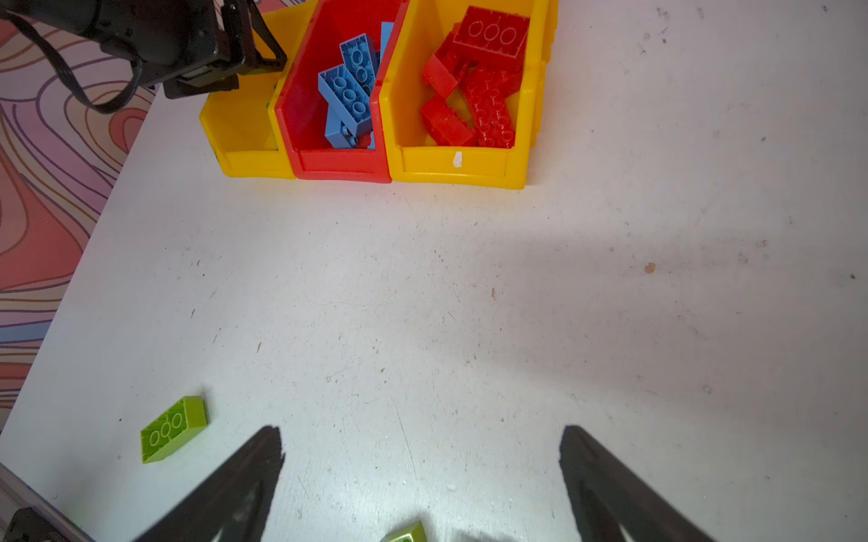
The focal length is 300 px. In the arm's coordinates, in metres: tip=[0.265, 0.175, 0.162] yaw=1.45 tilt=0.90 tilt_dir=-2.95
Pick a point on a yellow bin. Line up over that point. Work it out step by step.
Yellow bin: pixel (420, 162)
Spot straight below the gripper: (488, 415)
Offset right in the image ≈ -0.035 m
Offset up in the image ≈ 0.191 m
Image right, in the arm's axes = (cos(yaw), sin(yaw)) = (cos(1.45), sin(1.45)) = (0.121, 0.993)
Image up, in the arm's axes = (-sin(yaw), cos(yaw)) = (-0.993, 0.121)
Move = offset right × image right + offset up × image up = -0.035 × (0.121, 0.993) + 0.191 × (-0.993, 0.121) = (-0.194, -0.012) m
Goal = tip + move = (0.265, 0.175) + (-0.194, -0.012) = (0.071, 0.163) m
Length of the move = √((-0.194)² + (-0.012)²) = 0.194 m
Already lined up (within 0.02 m)? 0.194 ≥ 0.02, so no
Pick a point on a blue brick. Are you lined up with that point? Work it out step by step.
Blue brick: pixel (342, 91)
Spot straight below the gripper: (488, 415)
Offset right in the image ≈ -0.114 m
Offset up in the image ≈ 0.287 m
Image right, in the arm's axes = (cos(yaw), sin(yaw)) = (cos(1.45), sin(1.45)) = (0.121, 0.993)
Image up, in the arm's axes = (-sin(yaw), cos(yaw)) = (-0.993, 0.121)
Move = offset right × image right + offset up × image up = -0.114 × (0.121, 0.993) + 0.287 × (-0.993, 0.121) = (-0.299, -0.078) m
Goal = tip + move = (0.265, 0.175) + (-0.299, -0.078) = (-0.034, 0.097) m
Length of the move = √((-0.299)² + (-0.078)²) = 0.309 m
Lined up (within 0.02 m)? 0.309 ≥ 0.02, so no
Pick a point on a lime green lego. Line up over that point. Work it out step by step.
Lime green lego: pixel (182, 422)
Spot straight below the gripper: (488, 415)
Offset right in the image ≈ -0.295 m
Offset up in the image ≈ -0.009 m
Image right, in the arm's axes = (cos(yaw), sin(yaw)) = (cos(1.45), sin(1.45)) = (0.121, 0.993)
Image up, in the arm's axes = (-sin(yaw), cos(yaw)) = (-0.993, 0.121)
Move = offset right × image right + offset up × image up = -0.295 × (0.121, 0.993) + (-0.009) × (-0.993, 0.121) = (-0.027, -0.294) m
Goal = tip + move = (0.265, 0.175) + (-0.027, -0.294) = (0.238, -0.119) m
Length of the move = √((-0.027)² + (-0.294)²) = 0.295 m
Already lined up (within 0.02 m)? 0.295 ≥ 0.02, so no
